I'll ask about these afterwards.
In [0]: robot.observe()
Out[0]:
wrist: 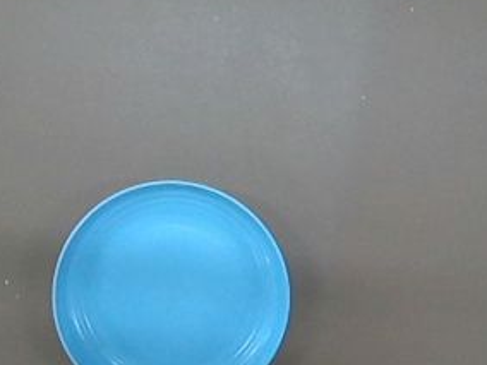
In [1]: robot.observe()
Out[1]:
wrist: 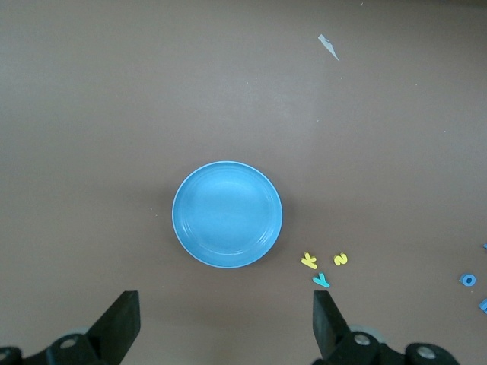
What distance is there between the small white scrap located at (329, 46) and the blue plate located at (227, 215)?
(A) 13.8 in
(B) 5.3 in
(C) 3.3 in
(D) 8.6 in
(A)
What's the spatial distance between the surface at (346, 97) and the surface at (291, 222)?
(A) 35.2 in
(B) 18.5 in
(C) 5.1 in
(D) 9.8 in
(D)
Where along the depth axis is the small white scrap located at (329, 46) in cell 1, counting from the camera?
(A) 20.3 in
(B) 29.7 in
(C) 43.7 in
(A)
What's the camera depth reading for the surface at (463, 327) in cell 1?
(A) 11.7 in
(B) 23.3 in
(B)
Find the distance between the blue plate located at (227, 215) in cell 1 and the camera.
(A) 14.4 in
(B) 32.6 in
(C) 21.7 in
(C)
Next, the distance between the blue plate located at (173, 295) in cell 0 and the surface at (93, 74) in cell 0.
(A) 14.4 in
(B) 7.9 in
(B)
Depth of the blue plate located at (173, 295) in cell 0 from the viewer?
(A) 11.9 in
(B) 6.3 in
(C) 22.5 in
(C)
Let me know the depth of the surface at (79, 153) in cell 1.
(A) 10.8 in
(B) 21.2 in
(B)
